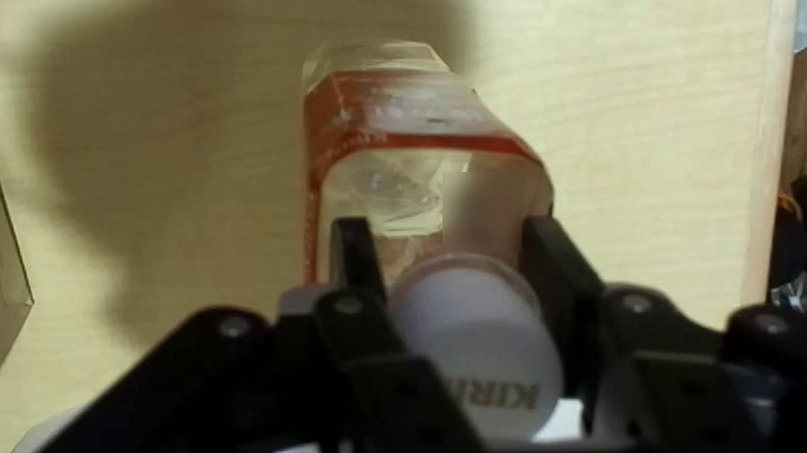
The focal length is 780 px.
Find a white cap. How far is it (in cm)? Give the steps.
Position in the image: (464, 302)
Opposite edges: (424, 261), (550, 417)
Apparent span = √((550 − 424)² + (417 − 261)²) = 201 px
Physical span ≈ 3.7 cm
Depth = focal length × physical span ÷ apparent span = 780 × 3.7 ÷ 201 = 14.4 cm
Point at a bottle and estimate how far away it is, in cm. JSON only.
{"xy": [421, 167], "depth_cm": 17.6}
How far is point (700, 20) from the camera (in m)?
0.458
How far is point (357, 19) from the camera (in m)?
0.463
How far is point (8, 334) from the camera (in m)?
0.487
